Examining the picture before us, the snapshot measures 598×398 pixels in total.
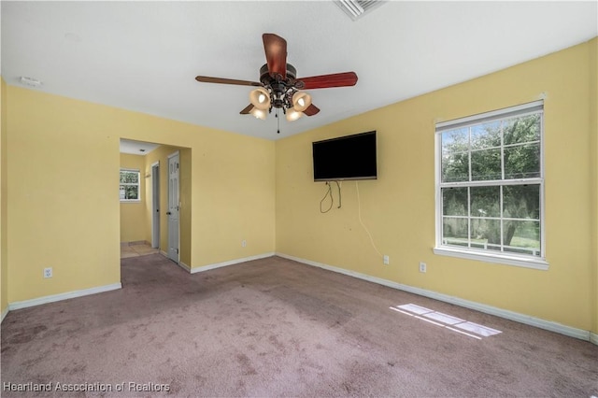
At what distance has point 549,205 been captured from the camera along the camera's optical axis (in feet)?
7.55

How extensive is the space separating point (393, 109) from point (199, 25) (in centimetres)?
260

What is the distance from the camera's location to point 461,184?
9.48 feet

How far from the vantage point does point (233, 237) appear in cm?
480

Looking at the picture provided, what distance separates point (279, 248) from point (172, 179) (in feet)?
8.75

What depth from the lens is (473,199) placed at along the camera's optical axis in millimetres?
2844

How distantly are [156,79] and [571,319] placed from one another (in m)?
4.66

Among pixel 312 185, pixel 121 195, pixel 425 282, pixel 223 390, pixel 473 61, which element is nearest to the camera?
pixel 223 390

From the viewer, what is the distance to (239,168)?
4895mm

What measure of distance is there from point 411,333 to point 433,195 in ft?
5.36

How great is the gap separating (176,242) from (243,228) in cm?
133

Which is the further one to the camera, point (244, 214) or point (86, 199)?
point (244, 214)

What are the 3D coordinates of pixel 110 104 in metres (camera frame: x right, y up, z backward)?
(-2.56, 1.29, -3.33)

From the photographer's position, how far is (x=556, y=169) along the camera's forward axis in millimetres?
2266

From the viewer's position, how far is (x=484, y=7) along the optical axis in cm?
172

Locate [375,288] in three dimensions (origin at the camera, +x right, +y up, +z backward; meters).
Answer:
(1.07, -1.25, -3.42)

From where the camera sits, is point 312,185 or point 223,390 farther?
point 312,185

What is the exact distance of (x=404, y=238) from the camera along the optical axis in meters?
3.34

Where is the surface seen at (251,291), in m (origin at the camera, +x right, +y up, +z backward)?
(-0.65, -1.26, -3.36)

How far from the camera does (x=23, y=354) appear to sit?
77.2 inches

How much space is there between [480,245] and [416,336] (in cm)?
137

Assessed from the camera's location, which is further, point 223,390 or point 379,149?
point 379,149

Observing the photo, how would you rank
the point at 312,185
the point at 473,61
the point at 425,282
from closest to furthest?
the point at 473,61 < the point at 425,282 < the point at 312,185
